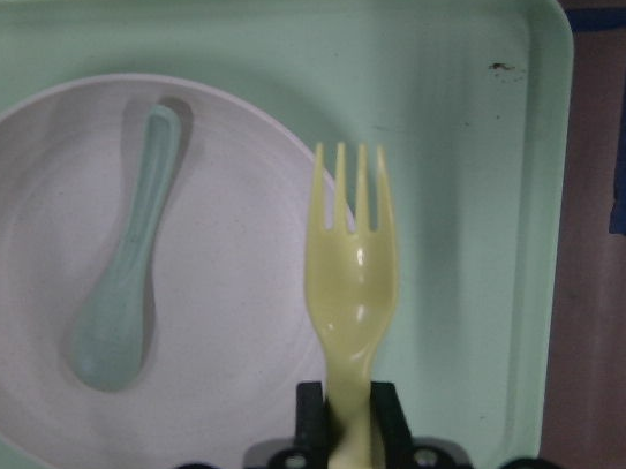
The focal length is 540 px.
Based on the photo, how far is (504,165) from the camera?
25.7 centimetres

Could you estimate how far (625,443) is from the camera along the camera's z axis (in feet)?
0.99

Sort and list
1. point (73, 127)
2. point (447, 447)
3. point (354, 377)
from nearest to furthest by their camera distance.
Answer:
point (447, 447) → point (354, 377) → point (73, 127)

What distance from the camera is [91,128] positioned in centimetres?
23.5

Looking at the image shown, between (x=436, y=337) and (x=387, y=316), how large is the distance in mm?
131

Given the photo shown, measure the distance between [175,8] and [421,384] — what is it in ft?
0.72

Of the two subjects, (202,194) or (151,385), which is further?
(151,385)

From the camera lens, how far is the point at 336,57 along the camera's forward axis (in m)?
0.24

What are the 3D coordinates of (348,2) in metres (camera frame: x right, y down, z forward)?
(0.016, -0.102, 0.233)

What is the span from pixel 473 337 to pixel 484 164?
0.09 metres

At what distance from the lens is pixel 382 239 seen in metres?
0.16

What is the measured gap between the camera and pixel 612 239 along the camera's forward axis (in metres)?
0.27

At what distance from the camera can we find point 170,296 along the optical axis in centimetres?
26.0

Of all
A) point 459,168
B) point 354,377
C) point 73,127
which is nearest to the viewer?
point 354,377

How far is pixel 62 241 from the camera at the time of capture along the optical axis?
25.2 cm

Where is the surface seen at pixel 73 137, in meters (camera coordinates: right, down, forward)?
(-0.107, -0.043, 0.236)

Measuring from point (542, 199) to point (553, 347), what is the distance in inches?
3.18

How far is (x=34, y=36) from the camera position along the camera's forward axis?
0.23m

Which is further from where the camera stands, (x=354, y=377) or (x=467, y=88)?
(x=467, y=88)

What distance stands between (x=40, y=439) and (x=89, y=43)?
19.8 centimetres

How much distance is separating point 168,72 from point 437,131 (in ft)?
0.41

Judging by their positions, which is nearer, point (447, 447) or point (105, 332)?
point (447, 447)

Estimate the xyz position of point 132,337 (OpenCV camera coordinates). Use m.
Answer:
(-0.089, 0.051, 0.263)
